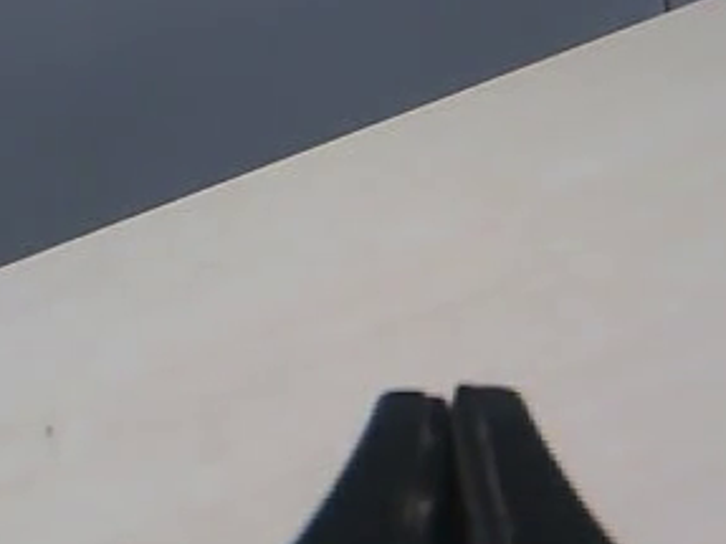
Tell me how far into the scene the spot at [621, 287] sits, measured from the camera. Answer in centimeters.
50.4 cm
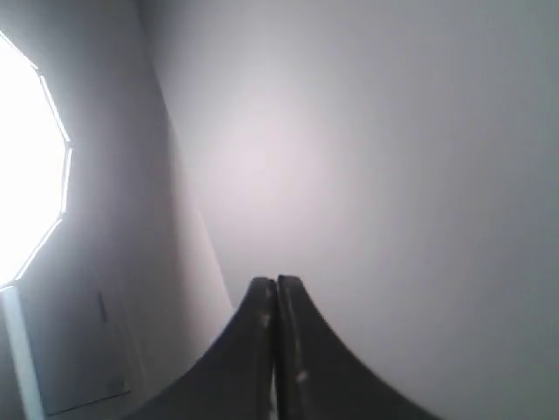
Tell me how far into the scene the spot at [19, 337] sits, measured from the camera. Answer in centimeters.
143.5 cm
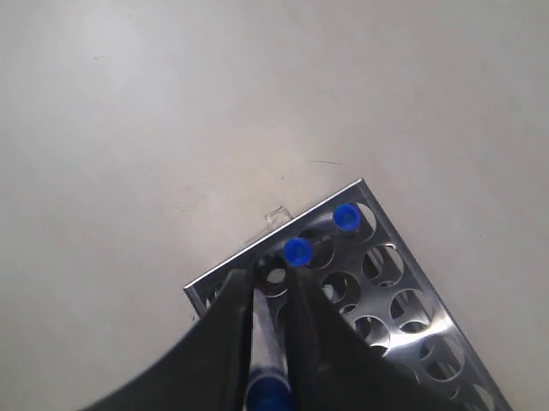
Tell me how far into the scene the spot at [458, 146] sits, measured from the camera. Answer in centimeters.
31.9 cm
